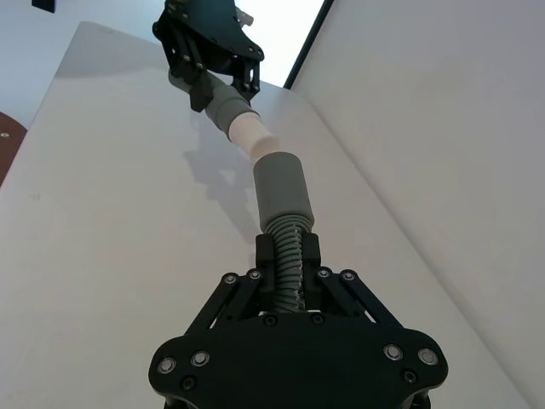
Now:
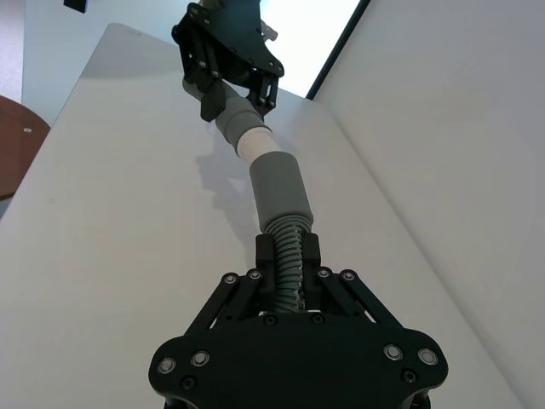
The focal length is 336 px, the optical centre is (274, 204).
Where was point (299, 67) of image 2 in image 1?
[276, 57]
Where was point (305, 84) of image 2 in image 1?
[282, 73]
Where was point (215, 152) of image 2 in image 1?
[202, 146]
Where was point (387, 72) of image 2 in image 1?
[363, 57]
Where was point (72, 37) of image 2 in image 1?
[42, 37]
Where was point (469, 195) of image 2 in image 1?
[447, 171]
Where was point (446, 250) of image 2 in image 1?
[429, 225]
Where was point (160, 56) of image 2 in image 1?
[137, 53]
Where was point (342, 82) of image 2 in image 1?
[319, 69]
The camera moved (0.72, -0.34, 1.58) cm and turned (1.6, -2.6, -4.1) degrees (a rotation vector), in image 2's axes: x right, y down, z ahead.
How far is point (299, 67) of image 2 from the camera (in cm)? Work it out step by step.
Same point in image 1: (276, 57)
Lens distortion: small
Without the rotation = (276, 57) rotated by (-1.6, 2.6, 4.1) degrees = (301, 69)
Disparity in x = 301 - 299 = 2 px, too small to triangulate
Estimated depth ≈ 104.8 cm
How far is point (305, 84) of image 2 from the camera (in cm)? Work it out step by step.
Same point in image 1: (282, 73)
Lens distortion: small
Without the rotation = (282, 73) rotated by (-1.6, 2.6, 4.1) degrees = (306, 85)
Disparity in x = 306 - 305 = 1 px, too small to triangulate
Estimated depth ≈ 108.0 cm
